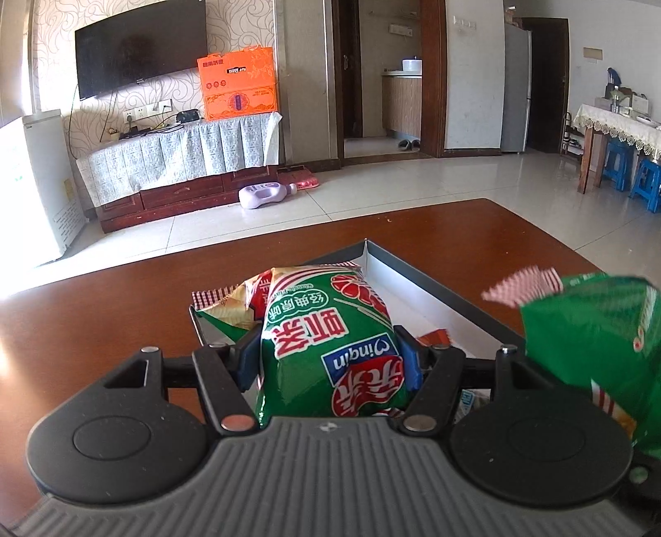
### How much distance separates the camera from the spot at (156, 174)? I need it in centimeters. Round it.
approx. 157 cm

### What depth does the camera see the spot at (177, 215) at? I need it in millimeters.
approx. 1739 mm

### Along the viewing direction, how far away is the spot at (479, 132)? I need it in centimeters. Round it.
approx. 267 cm

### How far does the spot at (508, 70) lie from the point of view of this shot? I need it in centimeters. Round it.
approx. 242 cm

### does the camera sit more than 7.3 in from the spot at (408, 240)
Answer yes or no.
yes

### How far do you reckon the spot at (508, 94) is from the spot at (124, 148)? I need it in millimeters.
approx. 3546 mm

